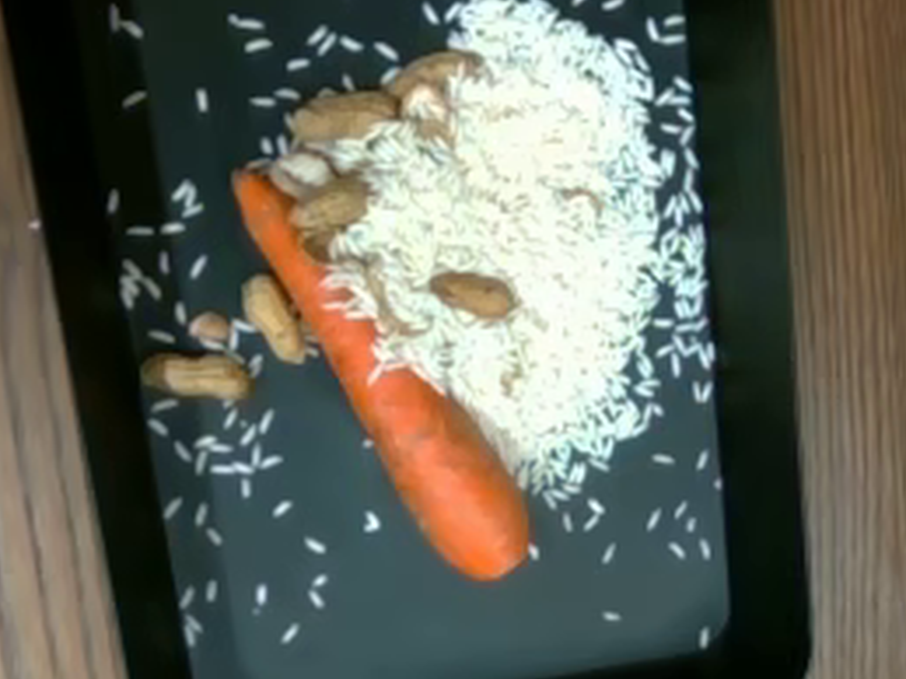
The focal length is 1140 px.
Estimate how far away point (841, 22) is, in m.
0.330
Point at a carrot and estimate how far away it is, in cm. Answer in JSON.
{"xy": [456, 488], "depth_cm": 31.1}
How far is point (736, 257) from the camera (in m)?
0.335
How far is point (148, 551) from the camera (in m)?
0.320
